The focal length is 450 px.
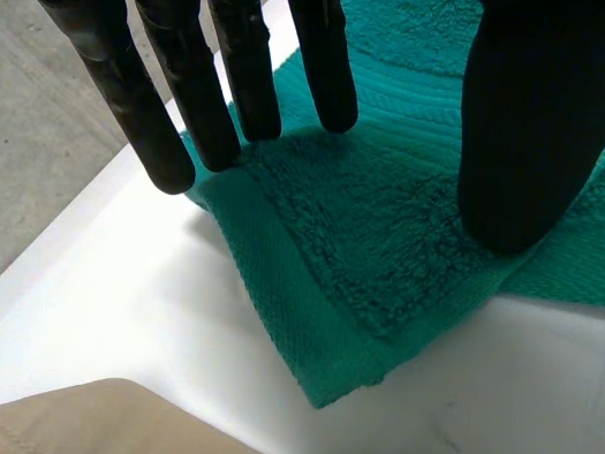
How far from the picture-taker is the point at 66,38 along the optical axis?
510 millimetres

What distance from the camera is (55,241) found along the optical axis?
44.3 cm

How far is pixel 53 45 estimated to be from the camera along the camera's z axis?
50.3cm

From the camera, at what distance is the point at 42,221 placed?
19.86 inches

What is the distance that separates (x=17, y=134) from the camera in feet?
1.599

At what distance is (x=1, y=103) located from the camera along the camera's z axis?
476 mm

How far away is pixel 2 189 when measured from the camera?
481mm

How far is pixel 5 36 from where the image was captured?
1.560ft
